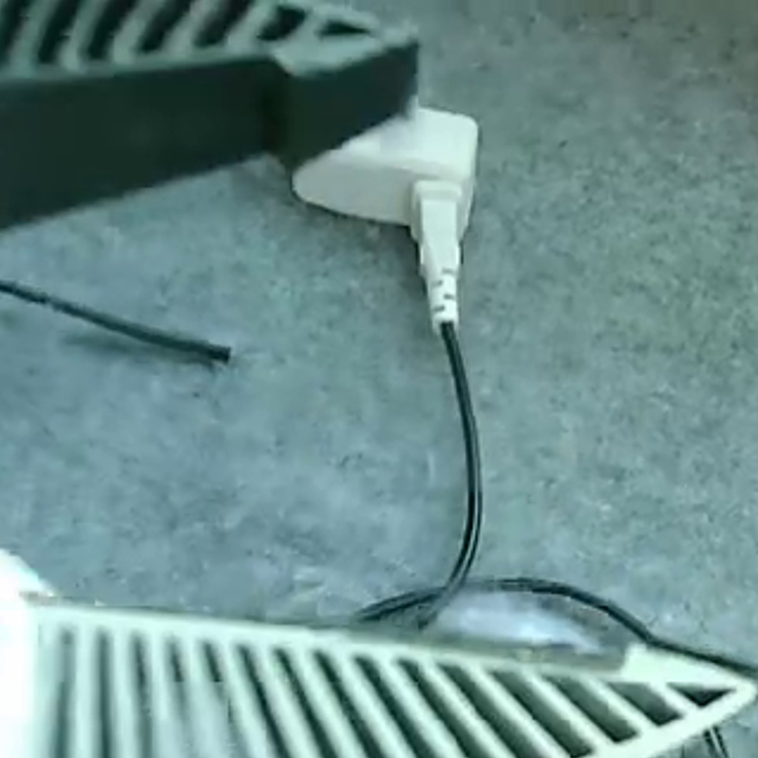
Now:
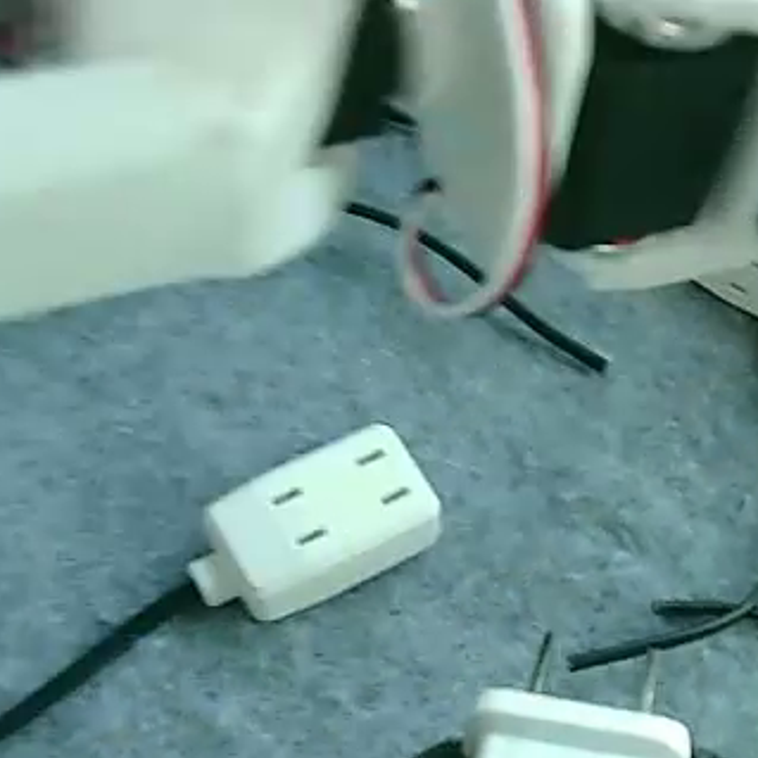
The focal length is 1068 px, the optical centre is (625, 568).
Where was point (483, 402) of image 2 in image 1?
[101, 446]
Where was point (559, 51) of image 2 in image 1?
out of view
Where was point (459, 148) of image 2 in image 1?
out of view
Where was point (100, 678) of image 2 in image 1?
out of view
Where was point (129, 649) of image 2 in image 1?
out of view
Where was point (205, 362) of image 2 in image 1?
out of view
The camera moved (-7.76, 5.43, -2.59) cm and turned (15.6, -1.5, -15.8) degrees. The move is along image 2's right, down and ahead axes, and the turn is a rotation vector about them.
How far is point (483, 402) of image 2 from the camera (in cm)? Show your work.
Match in image 1: (101, 446)
Lens distortion: small
Corrected for the turn = (101, 446) rotated by (-15.6, 1.5, 15.8) degrees = (153, 603)
Disparity in x = 153 - 483 = -330 px
Pixels from centre = 153 - 625 = -472 px
Depth = (focal length * move right - pixels from centre * move ahead) / disparity = (1068 * (-7.76) - (-472) * (-2.59)) / (-330) = (-8287.68 - 1222.48) / (-330) = -9510.16 / (-330) = 28.8 cm
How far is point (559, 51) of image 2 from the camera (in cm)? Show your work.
Match in image 1: out of view, so can't triangulate
Depth by eye ~ 10.8 cm
